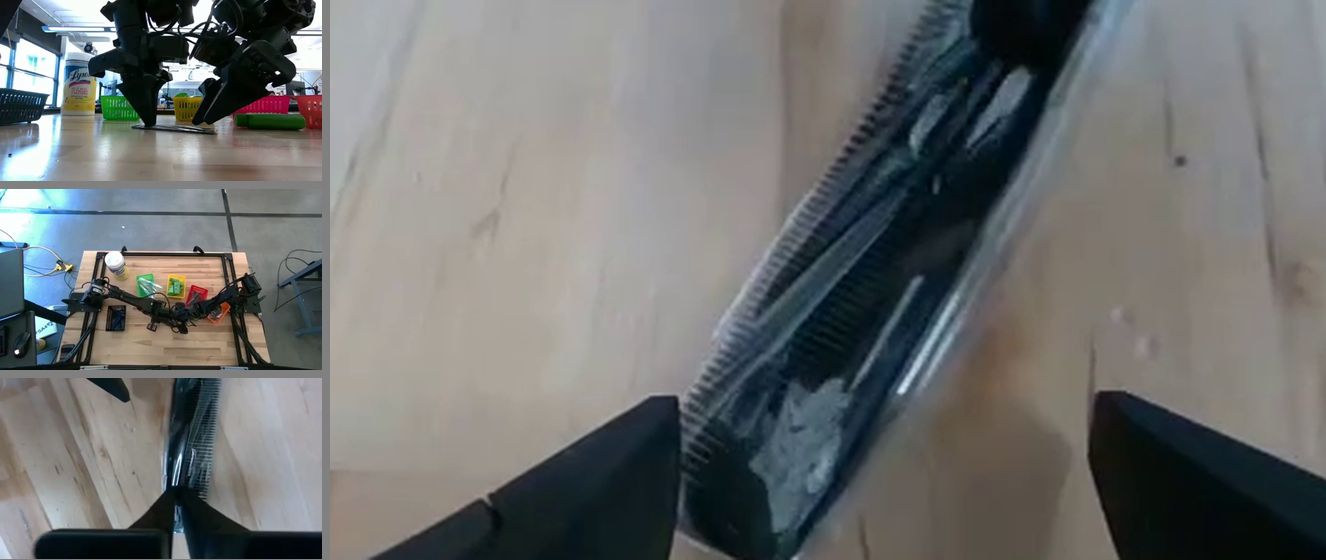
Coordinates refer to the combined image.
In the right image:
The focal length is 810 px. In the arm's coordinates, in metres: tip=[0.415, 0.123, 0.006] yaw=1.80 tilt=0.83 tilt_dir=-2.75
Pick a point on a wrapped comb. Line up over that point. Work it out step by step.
Wrapped comb: at (872, 285)
Going straight down, the gripper lands at: (903, 433)
Offset right in the picture ≈ -0.004 m
Offset up in the picture ≈ 0.022 m
Picture right, in the arm's axes = (cos(yaw), sin(yaw)) = (cos(1.80), sin(1.80)) = (-0.227, 0.974)
Picture up, in the arm's axes = (-sin(yaw), cos(yaw)) = (-0.974, -0.227)
Move = offset right × picture right + offset up × picture up = -0.004 × (-0.227, 0.974) + 0.022 × (-0.974, -0.227) = (-0.021, -0.009) m
Goal = tip + move = (0.415, 0.123) + (-0.021, -0.009) = (0.394, 0.114) m
Length of the move = √((-0.021)² + (-0.009)²) = 0.023 m
Lined up already (within 0.02 m)? 0.023 ≥ 0.02, so no
